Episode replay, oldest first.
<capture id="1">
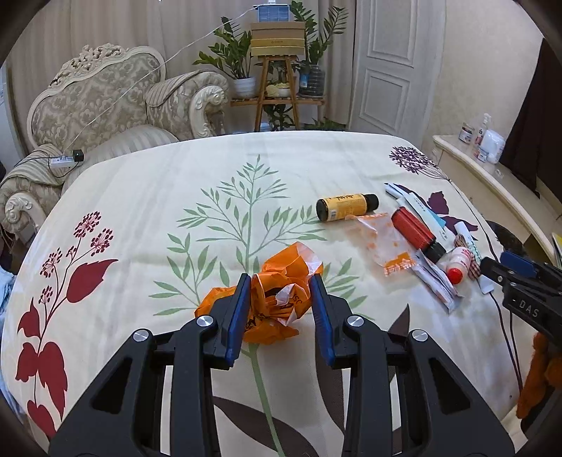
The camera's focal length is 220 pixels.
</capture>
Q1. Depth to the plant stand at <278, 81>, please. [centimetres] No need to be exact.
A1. Roughly 110 centimetres from the viewpoint.

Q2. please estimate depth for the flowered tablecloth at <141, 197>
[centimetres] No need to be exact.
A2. It's roughly 26 centimetres from the lens.

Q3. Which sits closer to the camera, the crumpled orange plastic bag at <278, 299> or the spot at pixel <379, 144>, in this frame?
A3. The crumpled orange plastic bag at <278, 299>, it seems.

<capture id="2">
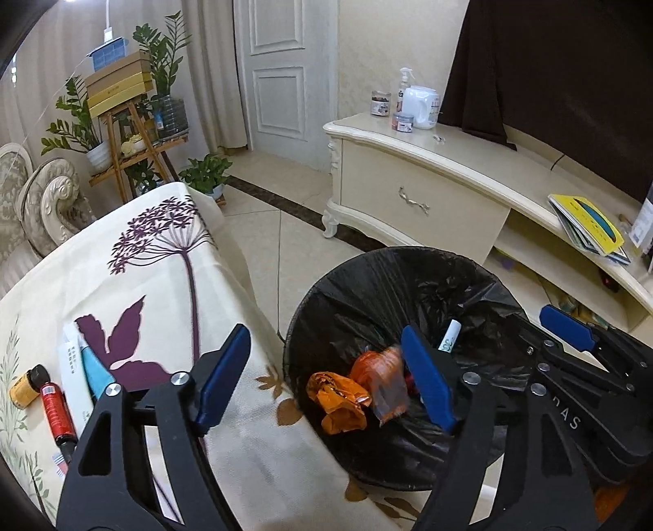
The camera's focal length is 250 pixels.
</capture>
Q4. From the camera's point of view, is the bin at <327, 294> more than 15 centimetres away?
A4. Yes

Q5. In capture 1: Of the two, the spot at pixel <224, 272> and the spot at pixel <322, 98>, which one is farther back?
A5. The spot at pixel <322, 98>.

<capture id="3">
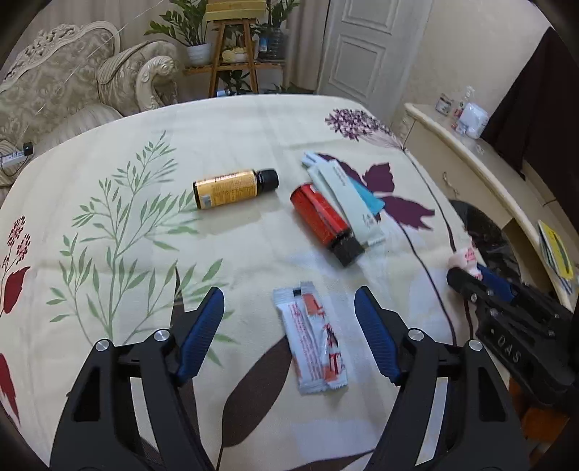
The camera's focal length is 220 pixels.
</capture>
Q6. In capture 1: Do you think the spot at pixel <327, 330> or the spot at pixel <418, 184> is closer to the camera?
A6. That's the spot at pixel <327, 330>.

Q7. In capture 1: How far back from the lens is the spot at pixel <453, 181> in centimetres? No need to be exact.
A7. The spot at pixel <453, 181> sits about 79 centimetres away.

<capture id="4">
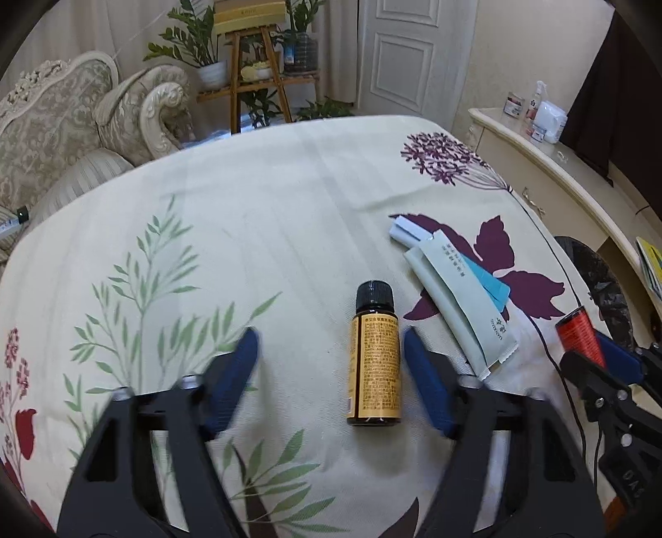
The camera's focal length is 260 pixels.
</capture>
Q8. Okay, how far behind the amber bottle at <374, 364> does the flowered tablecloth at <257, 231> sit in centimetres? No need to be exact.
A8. By about 7 centimetres.

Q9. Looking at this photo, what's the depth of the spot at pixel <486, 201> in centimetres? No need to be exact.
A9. Estimated at 19 centimetres.

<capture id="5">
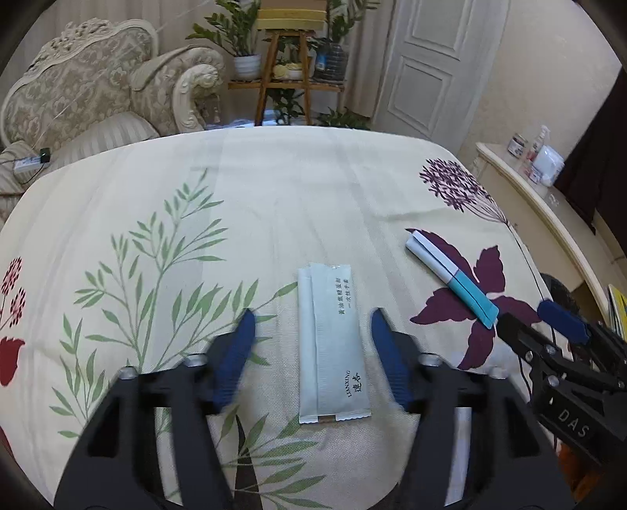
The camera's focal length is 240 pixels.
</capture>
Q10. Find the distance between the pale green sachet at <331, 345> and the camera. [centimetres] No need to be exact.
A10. That's 13 centimetres.

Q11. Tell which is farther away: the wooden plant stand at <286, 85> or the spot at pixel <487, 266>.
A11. The farther one is the wooden plant stand at <286, 85>.

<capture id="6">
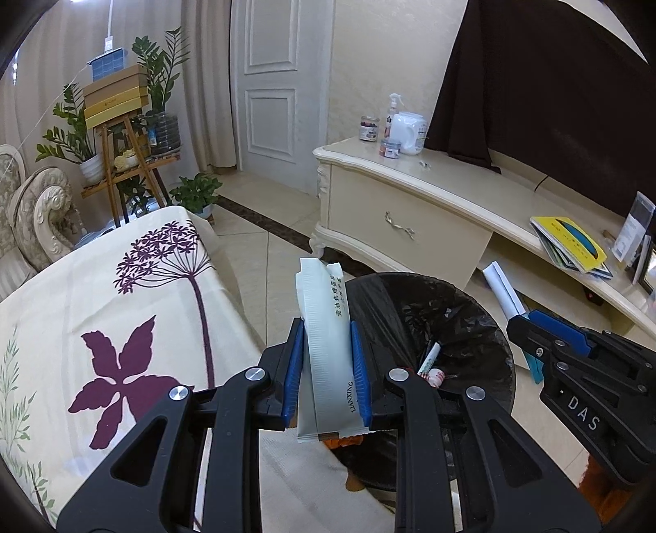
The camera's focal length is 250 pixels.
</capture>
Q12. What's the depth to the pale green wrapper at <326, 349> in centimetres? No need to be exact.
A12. It's roughly 11 centimetres from the lens.

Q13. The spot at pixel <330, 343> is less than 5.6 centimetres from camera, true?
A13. No

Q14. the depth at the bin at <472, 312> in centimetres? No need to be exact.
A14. I'd estimate 30 centimetres.

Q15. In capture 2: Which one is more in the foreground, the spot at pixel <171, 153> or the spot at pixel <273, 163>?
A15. Looks like the spot at pixel <171, 153>.

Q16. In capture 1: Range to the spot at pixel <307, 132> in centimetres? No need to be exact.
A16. Approximately 39 centimetres.

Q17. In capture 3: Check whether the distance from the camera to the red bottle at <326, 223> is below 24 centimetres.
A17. Yes

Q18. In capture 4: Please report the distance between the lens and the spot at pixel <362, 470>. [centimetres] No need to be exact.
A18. I'd estimate 9 centimetres.

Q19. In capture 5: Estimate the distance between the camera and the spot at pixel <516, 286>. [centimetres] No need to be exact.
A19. 16 centimetres from the camera.

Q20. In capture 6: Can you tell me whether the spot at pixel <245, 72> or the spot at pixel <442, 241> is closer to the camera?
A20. That's the spot at pixel <442, 241>.

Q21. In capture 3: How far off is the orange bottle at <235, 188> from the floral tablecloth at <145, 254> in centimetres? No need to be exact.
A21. Just about 9 centimetres.

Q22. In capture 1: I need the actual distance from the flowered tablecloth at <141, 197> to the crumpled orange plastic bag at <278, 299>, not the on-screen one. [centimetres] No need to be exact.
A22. The distance is about 26 centimetres.

